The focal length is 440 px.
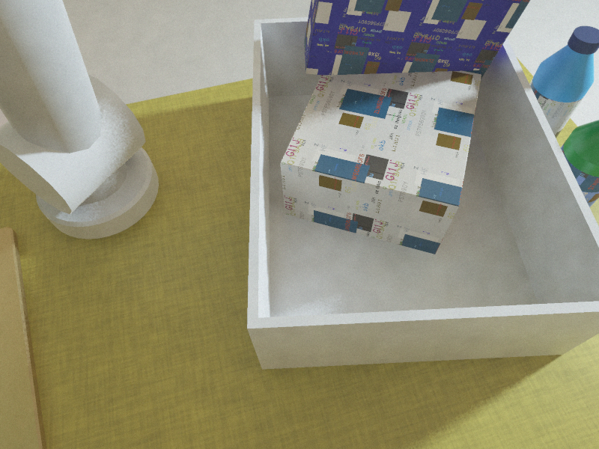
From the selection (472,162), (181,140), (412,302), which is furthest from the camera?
(181,140)

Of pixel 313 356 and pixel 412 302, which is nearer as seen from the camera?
pixel 313 356

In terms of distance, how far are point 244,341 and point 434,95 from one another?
344mm

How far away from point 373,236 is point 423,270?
6.7 cm

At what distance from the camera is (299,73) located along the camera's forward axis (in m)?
0.610

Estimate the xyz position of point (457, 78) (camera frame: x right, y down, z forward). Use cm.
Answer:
(18.5, -17.1, 51.2)

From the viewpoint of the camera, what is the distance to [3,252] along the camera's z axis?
1.640 feet

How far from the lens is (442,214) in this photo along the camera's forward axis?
0.433 m

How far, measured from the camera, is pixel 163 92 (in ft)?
5.726

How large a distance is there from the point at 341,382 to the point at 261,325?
0.454 ft

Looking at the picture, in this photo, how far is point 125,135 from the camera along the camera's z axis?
1.549 feet

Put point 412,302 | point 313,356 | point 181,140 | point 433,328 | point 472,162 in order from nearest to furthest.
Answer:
point 433,328 < point 313,356 < point 412,302 < point 472,162 < point 181,140

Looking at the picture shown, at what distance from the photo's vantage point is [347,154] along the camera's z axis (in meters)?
0.452

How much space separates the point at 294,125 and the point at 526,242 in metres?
0.328

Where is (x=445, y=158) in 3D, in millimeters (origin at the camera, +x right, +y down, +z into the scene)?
(149, -68, 446)

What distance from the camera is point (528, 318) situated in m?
0.341

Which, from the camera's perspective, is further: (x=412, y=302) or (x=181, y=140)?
(x=181, y=140)

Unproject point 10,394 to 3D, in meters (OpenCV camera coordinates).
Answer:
(-0.275, 0.162, 0.415)

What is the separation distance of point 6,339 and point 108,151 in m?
0.218

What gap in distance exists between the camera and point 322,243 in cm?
50.7

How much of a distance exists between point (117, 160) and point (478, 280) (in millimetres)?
417

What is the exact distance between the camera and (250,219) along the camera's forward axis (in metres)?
0.387
